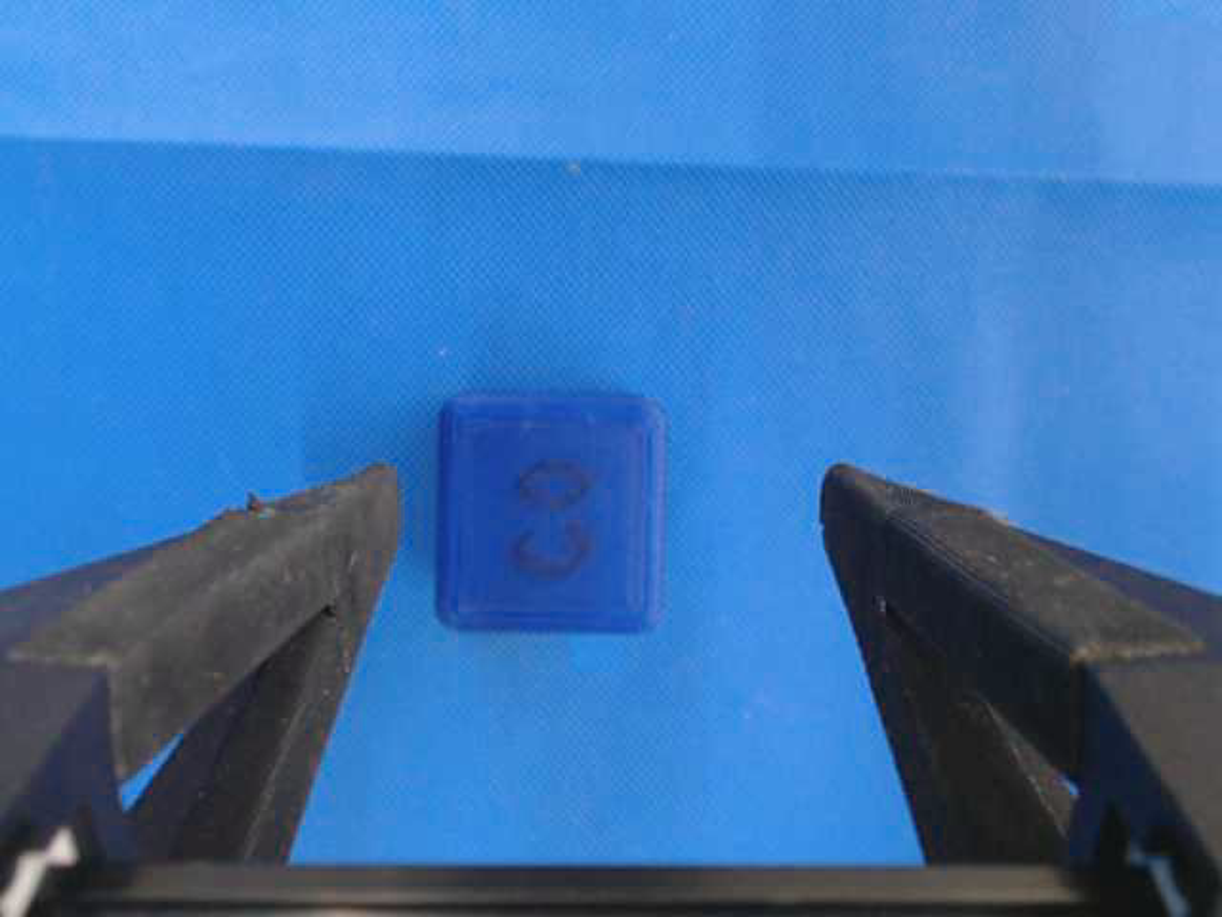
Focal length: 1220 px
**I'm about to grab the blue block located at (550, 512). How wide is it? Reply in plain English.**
The blue block located at (550, 512) has a width of 3.8 centimetres.

